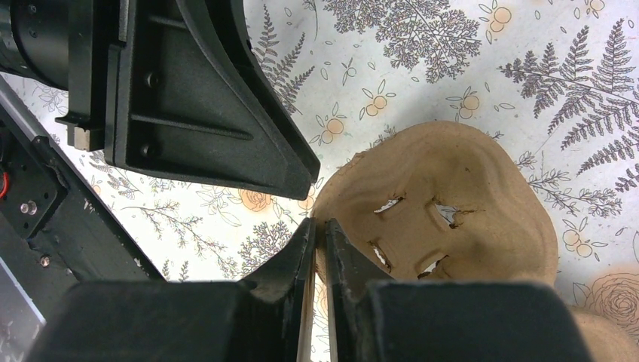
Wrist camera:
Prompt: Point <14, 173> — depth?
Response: approximately 12.7 inches

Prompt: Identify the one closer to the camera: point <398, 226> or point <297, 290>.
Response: point <297, 290>

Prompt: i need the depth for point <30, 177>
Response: approximately 12.5 inches

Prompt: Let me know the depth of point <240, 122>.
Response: approximately 5.6 inches

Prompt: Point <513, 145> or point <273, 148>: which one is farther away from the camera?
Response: point <513, 145>

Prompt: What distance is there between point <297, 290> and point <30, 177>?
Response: approximately 14.5 inches

